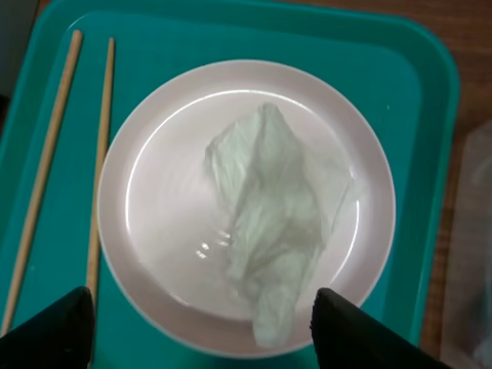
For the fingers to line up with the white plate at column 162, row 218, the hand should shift 28 millimeters left.
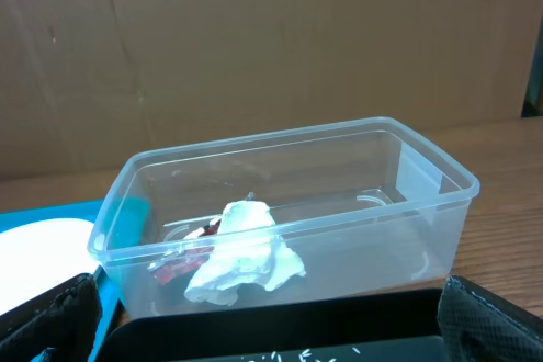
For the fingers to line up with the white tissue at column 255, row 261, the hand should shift 11 millimeters left.
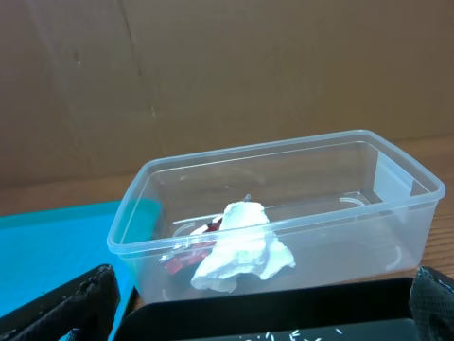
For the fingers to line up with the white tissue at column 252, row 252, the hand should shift 11 millimeters left.
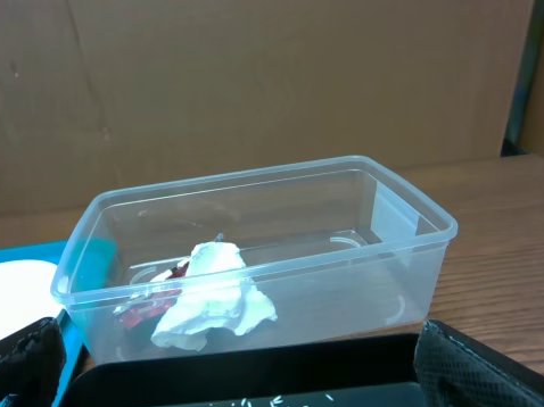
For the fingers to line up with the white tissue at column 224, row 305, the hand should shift 11 millimeters left.
